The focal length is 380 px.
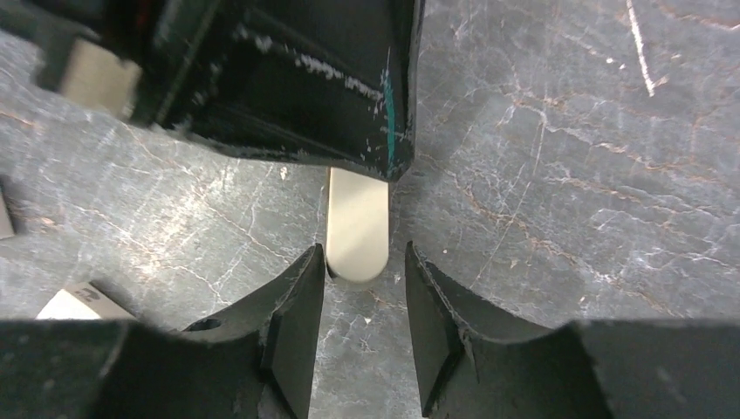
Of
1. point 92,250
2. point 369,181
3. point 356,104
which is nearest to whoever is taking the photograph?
point 356,104

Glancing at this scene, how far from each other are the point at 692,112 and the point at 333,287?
19.9cm

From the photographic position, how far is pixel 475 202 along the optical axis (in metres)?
0.182

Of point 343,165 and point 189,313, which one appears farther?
point 189,313

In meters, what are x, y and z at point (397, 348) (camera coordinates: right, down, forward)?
(0.014, 0.066, 0.180)

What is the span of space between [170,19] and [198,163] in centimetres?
12.9

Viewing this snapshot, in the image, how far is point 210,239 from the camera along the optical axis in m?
0.174

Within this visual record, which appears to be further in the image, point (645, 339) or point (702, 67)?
point (702, 67)

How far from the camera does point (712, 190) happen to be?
7.45 inches

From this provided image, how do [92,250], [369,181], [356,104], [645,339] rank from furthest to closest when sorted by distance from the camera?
[92,250] → [369,181] → [356,104] → [645,339]

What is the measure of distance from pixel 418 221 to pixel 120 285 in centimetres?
14.1

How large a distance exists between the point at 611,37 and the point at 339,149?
0.550ft

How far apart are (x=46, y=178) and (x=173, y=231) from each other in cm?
6.1

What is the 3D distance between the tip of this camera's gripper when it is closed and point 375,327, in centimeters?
4.9

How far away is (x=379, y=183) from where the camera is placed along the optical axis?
0.144m

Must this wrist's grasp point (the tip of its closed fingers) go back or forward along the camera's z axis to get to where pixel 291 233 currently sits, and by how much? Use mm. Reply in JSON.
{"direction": "forward", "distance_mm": 27}

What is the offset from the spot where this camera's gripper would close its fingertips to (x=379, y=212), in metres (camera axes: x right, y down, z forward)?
(0.006, -0.016, -0.005)

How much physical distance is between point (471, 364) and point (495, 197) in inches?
5.47

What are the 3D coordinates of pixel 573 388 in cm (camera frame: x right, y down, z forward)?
(1.9, 1.6, 3.4)

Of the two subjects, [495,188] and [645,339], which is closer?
[645,339]

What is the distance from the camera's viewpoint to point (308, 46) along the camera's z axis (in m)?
0.077

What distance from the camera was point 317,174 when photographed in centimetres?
17.7

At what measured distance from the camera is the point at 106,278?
17.1 cm

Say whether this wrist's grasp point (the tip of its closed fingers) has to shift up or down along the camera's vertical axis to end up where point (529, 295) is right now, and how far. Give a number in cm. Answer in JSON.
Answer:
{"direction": "down", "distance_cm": 2.5}

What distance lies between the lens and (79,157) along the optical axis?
171 mm

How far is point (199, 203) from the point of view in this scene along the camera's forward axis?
0.571 ft

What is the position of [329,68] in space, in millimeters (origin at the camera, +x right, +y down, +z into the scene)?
(-9, -32, 84)
